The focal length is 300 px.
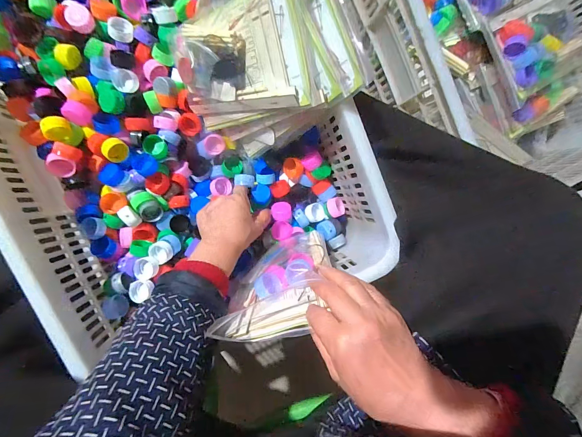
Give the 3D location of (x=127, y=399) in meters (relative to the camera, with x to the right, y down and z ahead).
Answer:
(-0.123, 0.136, 0.229)

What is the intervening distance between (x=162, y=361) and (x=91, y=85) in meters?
0.39

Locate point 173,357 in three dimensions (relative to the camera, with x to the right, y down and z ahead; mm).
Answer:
(-104, 122, 269)

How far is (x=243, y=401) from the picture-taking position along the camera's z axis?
0.67 m

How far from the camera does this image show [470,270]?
0.31 metres

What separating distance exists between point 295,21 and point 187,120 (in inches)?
8.88

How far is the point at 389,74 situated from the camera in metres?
0.48

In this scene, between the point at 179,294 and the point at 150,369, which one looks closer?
the point at 150,369

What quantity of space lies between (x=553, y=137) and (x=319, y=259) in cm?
64.0

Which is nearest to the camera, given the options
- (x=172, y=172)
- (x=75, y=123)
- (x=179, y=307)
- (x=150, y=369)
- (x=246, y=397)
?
(x=150, y=369)

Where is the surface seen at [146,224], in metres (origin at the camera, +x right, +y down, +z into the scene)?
(-0.223, 0.010, 0.470)

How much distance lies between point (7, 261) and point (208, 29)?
1.163 ft

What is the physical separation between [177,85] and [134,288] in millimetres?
309

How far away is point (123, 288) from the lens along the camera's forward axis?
437 millimetres

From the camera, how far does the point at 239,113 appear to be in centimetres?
43.2

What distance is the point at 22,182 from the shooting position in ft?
1.24

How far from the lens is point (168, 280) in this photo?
1.071ft

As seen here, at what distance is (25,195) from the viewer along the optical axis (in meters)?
0.38

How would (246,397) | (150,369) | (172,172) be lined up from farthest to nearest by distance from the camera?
(246,397) > (172,172) > (150,369)

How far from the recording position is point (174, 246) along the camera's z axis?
0.47 m

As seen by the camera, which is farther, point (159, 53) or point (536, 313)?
point (159, 53)

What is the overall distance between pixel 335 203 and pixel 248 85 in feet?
0.74

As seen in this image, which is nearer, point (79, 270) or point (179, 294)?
point (179, 294)
